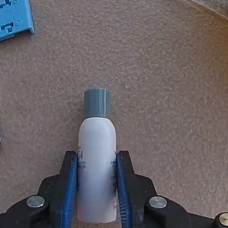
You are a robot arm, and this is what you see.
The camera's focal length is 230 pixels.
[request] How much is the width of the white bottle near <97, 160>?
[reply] 2.0cm
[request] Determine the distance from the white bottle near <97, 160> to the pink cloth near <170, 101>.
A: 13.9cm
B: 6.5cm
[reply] B
